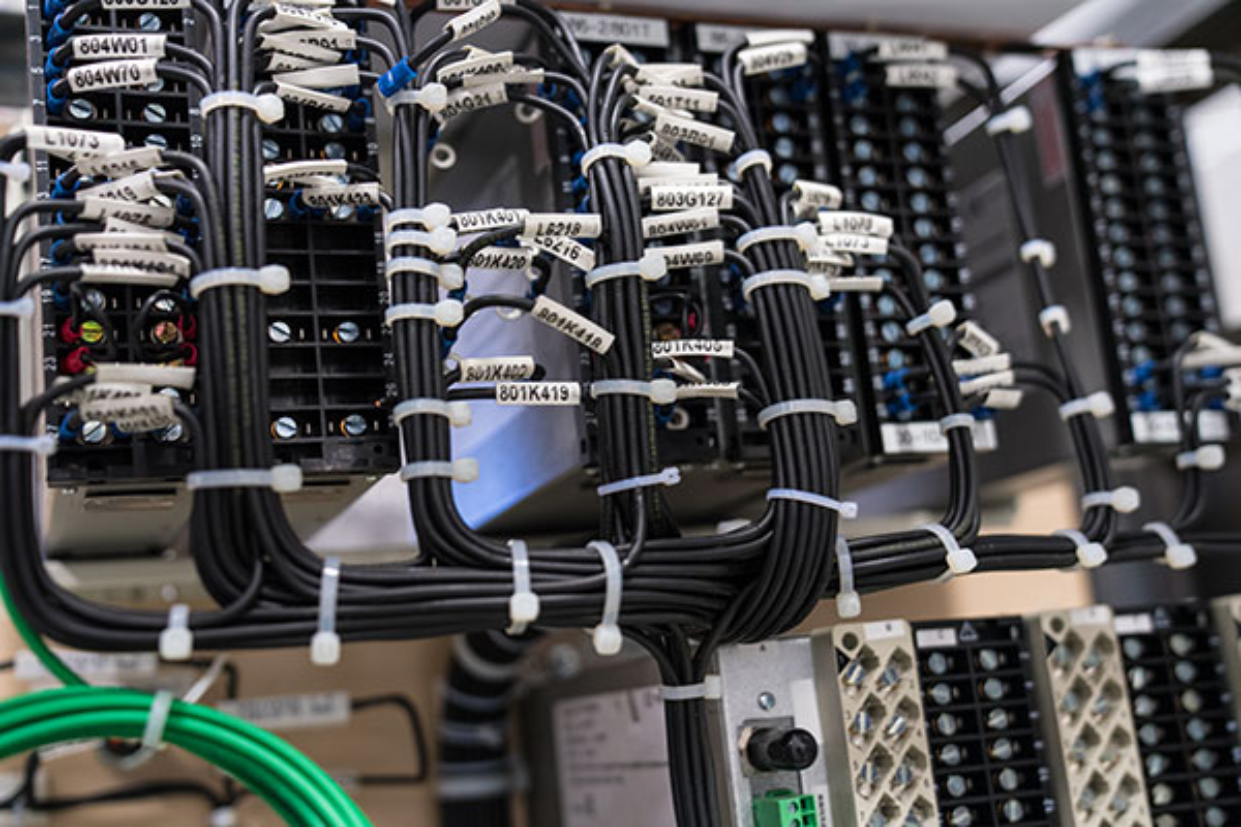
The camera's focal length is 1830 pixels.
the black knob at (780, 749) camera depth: 41.5 cm.
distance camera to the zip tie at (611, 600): 40.0 cm.
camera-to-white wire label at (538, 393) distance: 41.5 cm.
